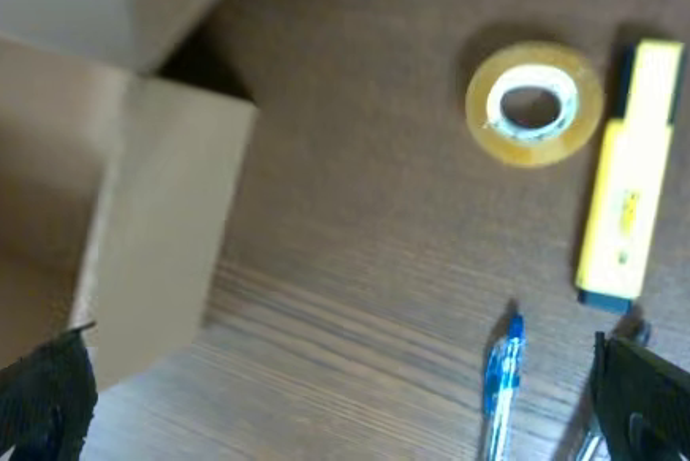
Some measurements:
> Of the gripper's right or left sides in the wrist camera view, which one lacks the yellow highlighter at column 627, row 195?
Left.
> Turning the camera which way, left or right, would fail to move the container at column 51, row 192 toward the centre of the frame?
Right.
> An arrow in the image starts at the yellow highlighter at column 627, row 195 and ends at the blue pen at column 497, row 396. Ignoring vertical movement, which way does it point, right or left?
Left.
> Relative to the blue pen at column 497, row 396, does the gripper go toward or away from it when sliding slightly right in the camera's view?
Toward.
